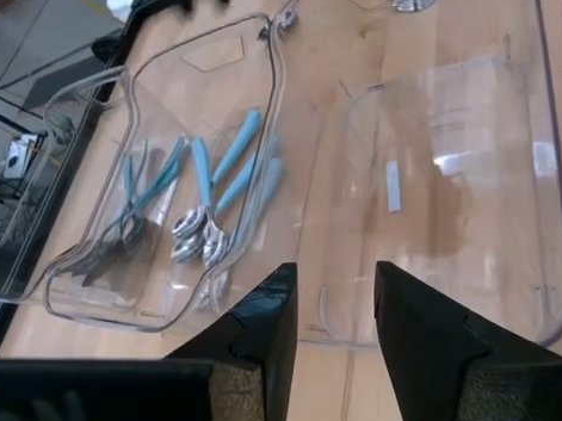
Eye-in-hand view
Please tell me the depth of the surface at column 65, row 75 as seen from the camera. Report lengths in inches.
~138.1 inches
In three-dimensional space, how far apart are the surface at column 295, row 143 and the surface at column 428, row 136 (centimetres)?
~12.9 centimetres
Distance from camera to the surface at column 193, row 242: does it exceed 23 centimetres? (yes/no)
yes
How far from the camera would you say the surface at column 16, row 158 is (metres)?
~2.946 metres
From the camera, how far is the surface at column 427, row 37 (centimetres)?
~34.9 centimetres
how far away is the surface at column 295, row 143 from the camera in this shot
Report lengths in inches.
~15.0 inches
